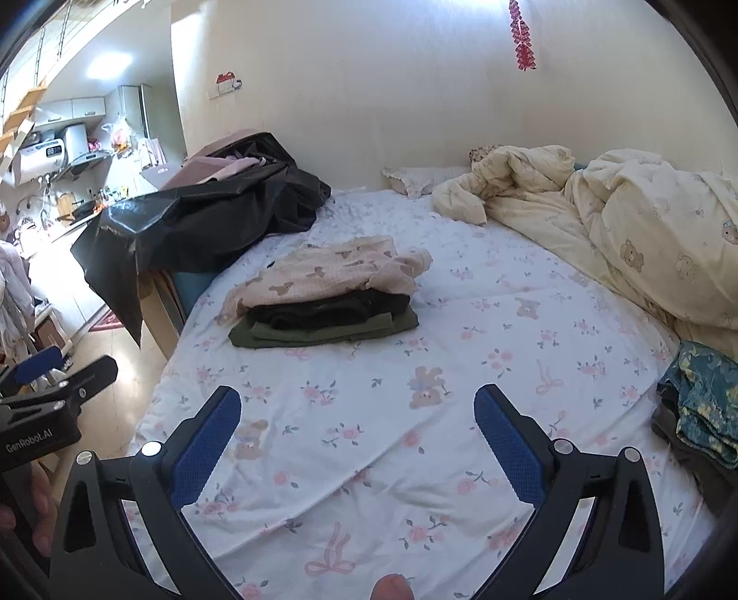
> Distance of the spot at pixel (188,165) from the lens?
0.997 metres
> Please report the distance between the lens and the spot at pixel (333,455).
0.297 metres
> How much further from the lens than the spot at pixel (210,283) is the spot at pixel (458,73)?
0.511 metres
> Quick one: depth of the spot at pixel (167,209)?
0.506 metres
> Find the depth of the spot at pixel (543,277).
0.548 metres
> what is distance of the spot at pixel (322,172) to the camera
1.517 metres
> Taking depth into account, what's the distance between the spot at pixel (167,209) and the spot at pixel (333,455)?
0.594 metres
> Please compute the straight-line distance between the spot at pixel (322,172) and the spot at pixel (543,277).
1.358 metres
